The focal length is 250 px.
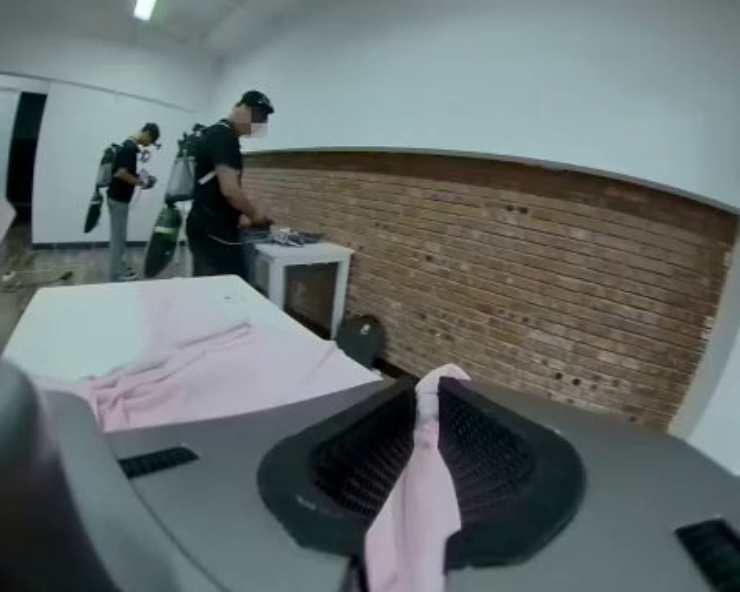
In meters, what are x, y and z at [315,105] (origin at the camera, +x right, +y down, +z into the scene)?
(-0.482, -1.406, 1.600)

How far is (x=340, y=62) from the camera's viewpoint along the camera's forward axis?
138.9 cm

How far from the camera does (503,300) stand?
113.9cm

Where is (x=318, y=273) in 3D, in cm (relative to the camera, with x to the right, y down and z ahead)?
(-39.8, -16.7, 194.9)

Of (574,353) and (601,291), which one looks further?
(574,353)

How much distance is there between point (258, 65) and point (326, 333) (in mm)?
2976

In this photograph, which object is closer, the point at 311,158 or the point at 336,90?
the point at 336,90

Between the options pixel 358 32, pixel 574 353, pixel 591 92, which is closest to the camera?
pixel 591 92

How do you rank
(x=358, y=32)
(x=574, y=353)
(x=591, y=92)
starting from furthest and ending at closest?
(x=358, y=32), (x=574, y=353), (x=591, y=92)

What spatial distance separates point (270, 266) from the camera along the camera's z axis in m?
1.32

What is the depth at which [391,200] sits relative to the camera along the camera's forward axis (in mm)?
1454

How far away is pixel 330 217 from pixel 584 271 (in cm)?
164.7

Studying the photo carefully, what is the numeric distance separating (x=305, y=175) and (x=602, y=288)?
7.113 ft

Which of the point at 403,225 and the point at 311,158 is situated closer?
the point at 403,225

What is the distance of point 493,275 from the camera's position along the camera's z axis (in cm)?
115.0

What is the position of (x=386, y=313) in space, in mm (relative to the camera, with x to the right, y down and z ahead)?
(104, 113, 1615)

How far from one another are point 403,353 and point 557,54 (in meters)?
1.86

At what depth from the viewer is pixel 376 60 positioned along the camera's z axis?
1.21 meters

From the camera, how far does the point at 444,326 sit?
4.497ft

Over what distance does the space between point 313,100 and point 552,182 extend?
179.0 centimetres

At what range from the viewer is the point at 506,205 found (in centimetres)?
104.2

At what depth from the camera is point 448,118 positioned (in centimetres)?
102.3

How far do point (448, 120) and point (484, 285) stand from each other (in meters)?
0.88
